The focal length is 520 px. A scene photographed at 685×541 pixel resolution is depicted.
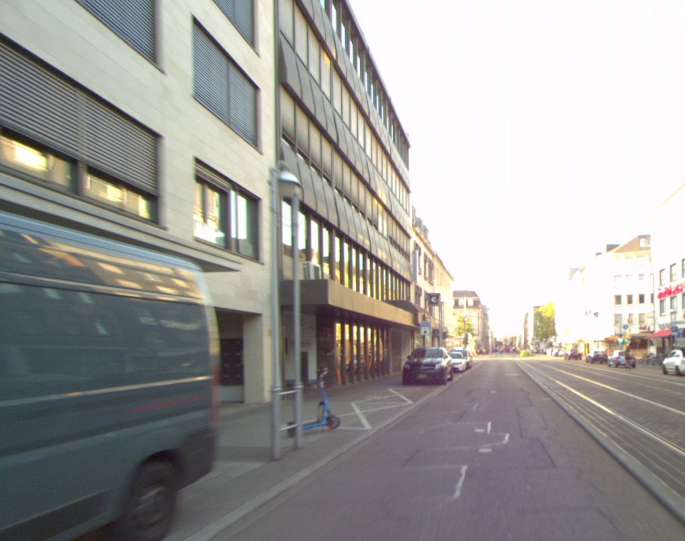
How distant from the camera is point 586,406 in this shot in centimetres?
1196

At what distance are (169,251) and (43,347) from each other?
5.84 meters

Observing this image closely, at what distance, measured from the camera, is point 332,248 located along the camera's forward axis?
22300mm

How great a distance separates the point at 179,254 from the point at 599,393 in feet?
41.2

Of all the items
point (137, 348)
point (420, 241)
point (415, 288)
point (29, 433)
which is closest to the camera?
point (29, 433)

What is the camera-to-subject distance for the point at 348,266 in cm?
2468

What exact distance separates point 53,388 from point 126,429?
698 millimetres

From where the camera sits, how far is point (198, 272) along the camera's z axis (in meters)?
10.9

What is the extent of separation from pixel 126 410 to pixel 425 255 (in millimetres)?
42926

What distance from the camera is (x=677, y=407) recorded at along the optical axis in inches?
422

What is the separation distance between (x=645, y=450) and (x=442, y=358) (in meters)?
17.0

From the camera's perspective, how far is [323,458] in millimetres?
8353

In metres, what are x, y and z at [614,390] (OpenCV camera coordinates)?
(9.46, 4.04, 15.94)

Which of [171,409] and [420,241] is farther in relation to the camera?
[420,241]

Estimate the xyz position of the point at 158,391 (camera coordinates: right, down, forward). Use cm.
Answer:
(-141, 103, 477)

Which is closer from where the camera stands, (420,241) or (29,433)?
(29,433)

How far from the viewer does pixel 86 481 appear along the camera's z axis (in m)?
3.97

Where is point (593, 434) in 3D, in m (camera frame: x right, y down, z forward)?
(4.37, 2.82, 7.99)

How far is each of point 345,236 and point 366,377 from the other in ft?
24.6

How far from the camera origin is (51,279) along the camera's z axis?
4013mm

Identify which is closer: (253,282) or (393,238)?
(253,282)

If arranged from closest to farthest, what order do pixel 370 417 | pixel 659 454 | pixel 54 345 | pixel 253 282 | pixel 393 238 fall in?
pixel 54 345
pixel 659 454
pixel 370 417
pixel 253 282
pixel 393 238

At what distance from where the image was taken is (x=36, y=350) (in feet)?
12.4
